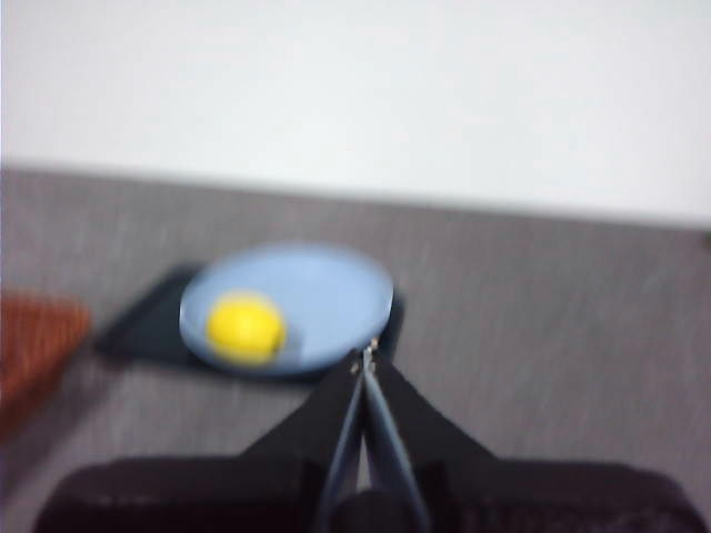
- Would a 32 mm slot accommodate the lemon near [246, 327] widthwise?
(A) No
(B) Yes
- A
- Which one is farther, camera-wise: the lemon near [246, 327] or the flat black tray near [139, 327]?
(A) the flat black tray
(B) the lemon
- A
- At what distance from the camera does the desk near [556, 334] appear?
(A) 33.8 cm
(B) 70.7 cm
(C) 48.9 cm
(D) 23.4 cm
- C
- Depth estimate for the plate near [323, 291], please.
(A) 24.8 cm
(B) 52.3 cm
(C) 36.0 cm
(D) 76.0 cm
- B
